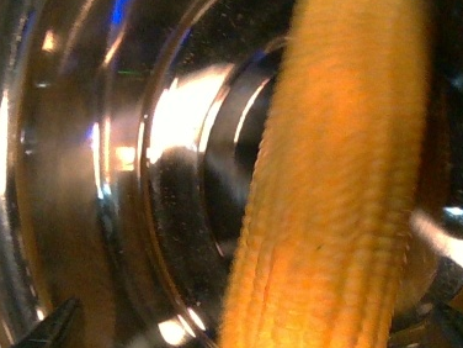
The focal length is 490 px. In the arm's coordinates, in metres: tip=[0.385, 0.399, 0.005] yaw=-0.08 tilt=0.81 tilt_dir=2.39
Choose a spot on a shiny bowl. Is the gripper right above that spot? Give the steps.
Shiny bowl: pixel (68, 152)
Where the gripper would land: (347, 281)
Offset right in the picture: about -0.135 m
Offset up in the picture: about 0.039 m
Picture right, in the arm's axes = (cos(yaw), sin(yaw)) = (cos(-0.08), sin(-0.08)) = (0.997, -0.080)
Picture up, in the arm's axes = (-sin(yaw), cos(yaw)) = (0.080, 0.997)
Move = offset right * picture right + offset up * picture up = -0.135 * (0.997, -0.080) + 0.039 * (0.080, 0.997) = (-0.131, 0.050) m
Target = tip + move = (0.385, 0.399) + (-0.131, 0.050) = (0.254, 0.449) m
Length of the move = sqrt((-0.131)^2 + 0.050^2) = 0.140 m
Lined up (within 0.02 m)? 0.140 >= 0.02, so no
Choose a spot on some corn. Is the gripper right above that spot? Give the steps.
Corn: pixel (338, 203)
Where the gripper would land: (347, 281)
Offset right in the picture: about -0.004 m
Offset up in the picture: about 0.022 m
Picture right, in the arm's axes = (cos(yaw), sin(yaw)) = (cos(-0.08), sin(-0.08)) = (0.997, -0.080)
Picture up, in the arm's axes = (-sin(yaw), cos(yaw)) = (0.080, 0.997)
Move = offset right * picture right + offset up * picture up = -0.004 * (0.997, -0.080) + 0.022 * (0.080, 0.997) = (-0.002, 0.022) m
Target = tip + move = (0.385, 0.399) + (-0.002, 0.022) = (0.383, 0.421) m
Length of the move = sqrt((-0.002)^2 + 0.022^2) = 0.022 m
Lined up (within 0.02 m)? 0.022 >= 0.02, so no
